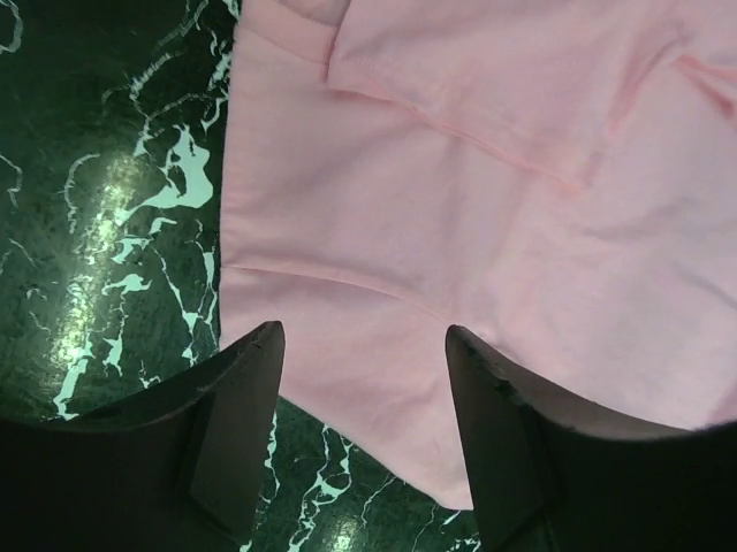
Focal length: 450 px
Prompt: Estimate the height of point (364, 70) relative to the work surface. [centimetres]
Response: 0.0 centimetres

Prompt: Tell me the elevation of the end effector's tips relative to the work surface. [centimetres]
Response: 11.2 centimetres

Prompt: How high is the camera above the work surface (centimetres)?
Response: 24.5 centimetres

